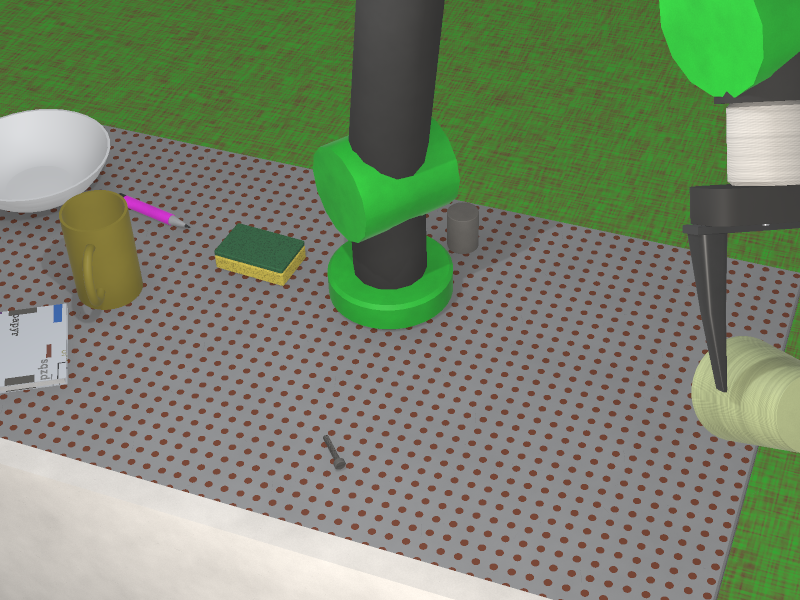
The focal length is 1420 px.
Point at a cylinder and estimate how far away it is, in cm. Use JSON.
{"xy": [462, 228], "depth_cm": 158.3}
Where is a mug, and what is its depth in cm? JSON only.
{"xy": [101, 250], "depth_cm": 150.2}
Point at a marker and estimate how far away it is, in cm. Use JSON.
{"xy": [153, 211], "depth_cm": 166.5}
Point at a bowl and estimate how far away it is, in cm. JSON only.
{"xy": [48, 158], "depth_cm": 176.2}
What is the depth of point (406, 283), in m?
1.514
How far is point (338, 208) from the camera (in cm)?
145.6
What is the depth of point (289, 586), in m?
0.903
